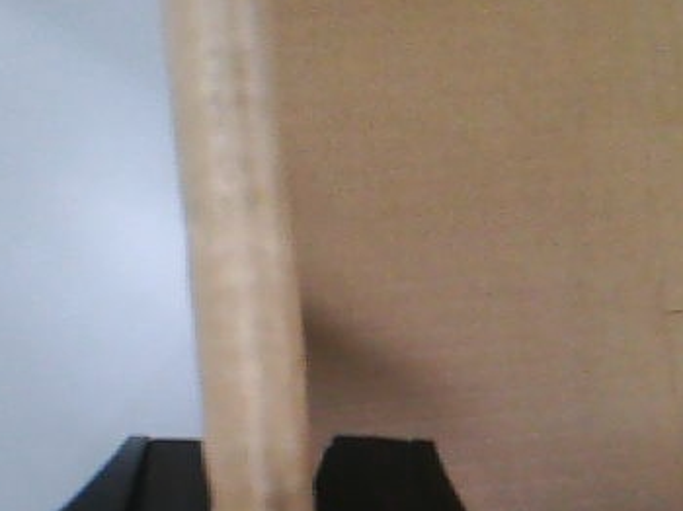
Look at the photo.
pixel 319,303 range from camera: 308 millimeters
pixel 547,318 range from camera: 313 millimeters
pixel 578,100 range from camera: 326 millimeters
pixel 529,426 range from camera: 309 millimeters
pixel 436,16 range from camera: 321 millimeters
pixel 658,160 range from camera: 329 millimeters
